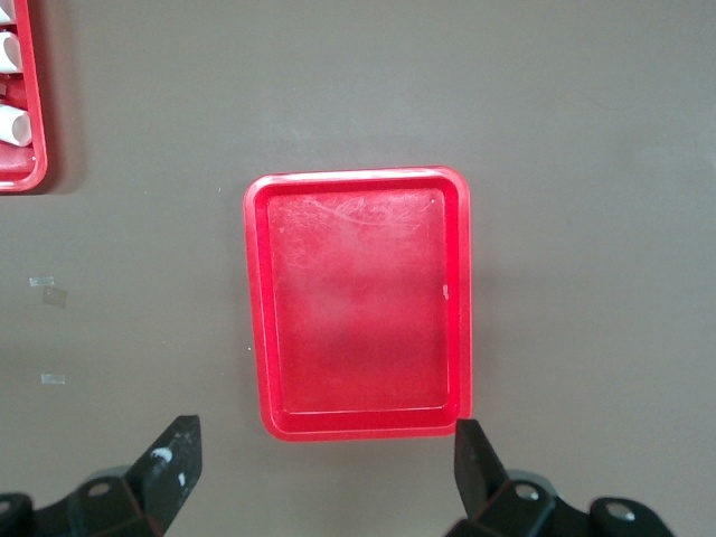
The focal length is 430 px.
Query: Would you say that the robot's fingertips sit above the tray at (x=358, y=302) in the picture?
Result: no
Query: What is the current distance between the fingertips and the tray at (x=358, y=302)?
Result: approximately 390 millimeters
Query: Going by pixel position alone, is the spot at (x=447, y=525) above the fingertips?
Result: no
